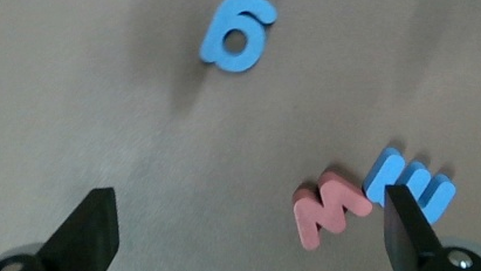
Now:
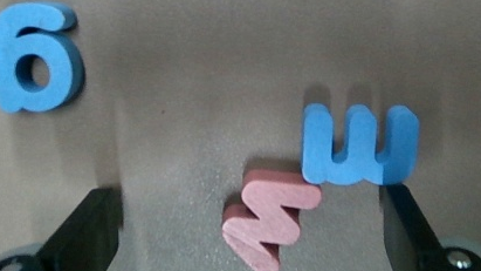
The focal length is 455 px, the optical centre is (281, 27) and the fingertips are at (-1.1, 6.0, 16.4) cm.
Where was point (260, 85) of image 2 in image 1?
[365, 120]
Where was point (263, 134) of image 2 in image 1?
[350, 151]
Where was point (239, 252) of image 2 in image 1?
[298, 224]
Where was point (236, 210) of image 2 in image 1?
[309, 194]
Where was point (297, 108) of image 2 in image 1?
[380, 146]
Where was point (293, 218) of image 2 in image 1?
[344, 216]
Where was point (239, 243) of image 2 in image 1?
[302, 218]
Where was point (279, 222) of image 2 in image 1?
[335, 215]
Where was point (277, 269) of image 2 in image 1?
[316, 246]
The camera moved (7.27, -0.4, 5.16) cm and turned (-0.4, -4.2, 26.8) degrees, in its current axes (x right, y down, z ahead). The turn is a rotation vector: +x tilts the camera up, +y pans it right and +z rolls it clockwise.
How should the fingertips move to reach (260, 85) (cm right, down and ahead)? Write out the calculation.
Same point in image 1: (365, 120)
Lens distortion: small
With the camera's turn undone = (365, 120) rotated by (0.4, 4.2, -26.8) degrees = (432, 62)
Disparity in x = 432 - 260 = 172 px
Pixels from centre = 432 - 281 = 151 px
Depth = (focal length × move right - pixels from centre × move ahead) / disparity = (455 × 7.27 - 151 × 5.16) / 172 = (3307.85 - 779.16) / 172 = 2528.69 / 172 = 14.7 cm
Right of the camera = (x - centre x) × depth / focal length = (260 - 281) × 14.7 / 455 = -0.7 cm
Down from the camera = (y - centre y) × depth / focal length = (85 - 27) × 14.7 / 455 = 1.9 cm
Offset = (right, down, depth) - fingertips = (-0.7, 1.9, 14.7) - (-1.1, 6.0, 16.4) = (0.4, -4.1, -1.7) cm
Between the fingers? no
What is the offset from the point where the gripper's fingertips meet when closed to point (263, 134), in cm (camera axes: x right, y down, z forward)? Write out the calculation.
Same point in image 1: (350, 151)
Lens distortion: small
With the camera's turn undone = (350, 151) rotated by (0.4, 4.2, -26.8) degrees = (432, 97)
Disparity in x = 432 - 263 = 169 px
Pixels from centre = 432 - 281 = 151 px
Depth = (focal length × move right - pixels from centre × move ahead) / disparity = (455 × 7.27 - 151 × 5.16) / 169 = (3307.85 - 779.16) / 169 = 2528.69 / 169 = 15.0 cm
Right of the camera = (x - centre x) × depth / focal length = (263 - 281) × 15.0 / 455 = -0.6 cm
Down from the camera = (y - centre y) × depth / focal length = (134 - 27) × 15.0 / 455 = 3.5 cm
Offset = (right, down, depth) - fingertips = (-0.6, 3.5, 15.0) - (-1.1, 6.0, 16.4) = (0.5, -2.5, -1.4) cm
Between the fingers? no
